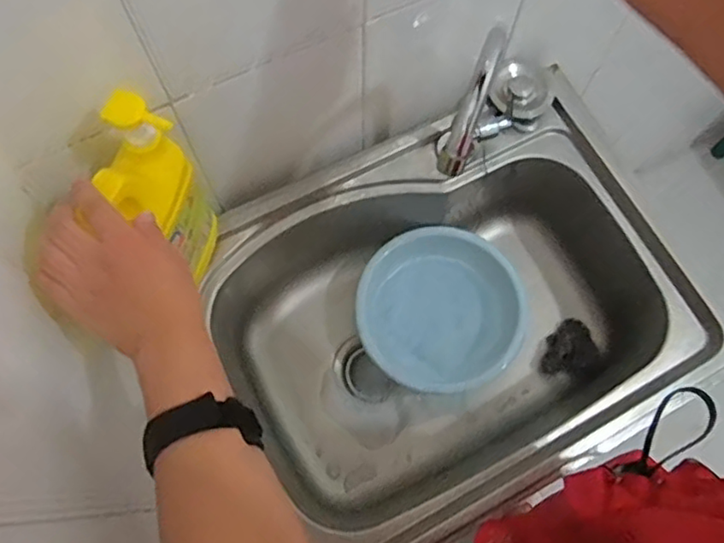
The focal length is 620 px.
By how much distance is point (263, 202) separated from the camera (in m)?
0.77

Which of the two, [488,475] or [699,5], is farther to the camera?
[488,475]

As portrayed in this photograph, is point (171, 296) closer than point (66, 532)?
No

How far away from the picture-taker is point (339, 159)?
783mm

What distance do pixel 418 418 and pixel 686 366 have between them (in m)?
0.34

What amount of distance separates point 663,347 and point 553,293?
0.19 m

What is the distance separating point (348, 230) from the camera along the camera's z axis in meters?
0.90

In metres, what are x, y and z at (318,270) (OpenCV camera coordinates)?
(-0.062, -0.002, 0.896)

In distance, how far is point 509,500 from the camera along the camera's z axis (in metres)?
0.68

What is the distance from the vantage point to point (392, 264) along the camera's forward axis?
0.86 meters

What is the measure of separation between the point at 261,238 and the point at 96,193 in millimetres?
279

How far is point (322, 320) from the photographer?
88.1cm

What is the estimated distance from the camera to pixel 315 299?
888 mm

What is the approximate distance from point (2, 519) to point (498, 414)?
0.66 m

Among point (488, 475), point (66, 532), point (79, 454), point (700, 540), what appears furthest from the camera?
point (488, 475)

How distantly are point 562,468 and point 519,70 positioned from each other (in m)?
0.49

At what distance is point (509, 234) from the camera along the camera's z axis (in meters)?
0.91

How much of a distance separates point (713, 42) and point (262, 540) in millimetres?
347

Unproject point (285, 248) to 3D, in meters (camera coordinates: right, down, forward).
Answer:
(-0.107, -0.032, 0.887)

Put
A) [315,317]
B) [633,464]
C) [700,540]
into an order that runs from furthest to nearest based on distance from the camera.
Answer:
[315,317]
[633,464]
[700,540]

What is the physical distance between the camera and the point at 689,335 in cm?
72.1

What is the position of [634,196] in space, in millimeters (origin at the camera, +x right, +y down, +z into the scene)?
(336, -92, 762)

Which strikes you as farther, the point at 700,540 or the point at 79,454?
the point at 79,454
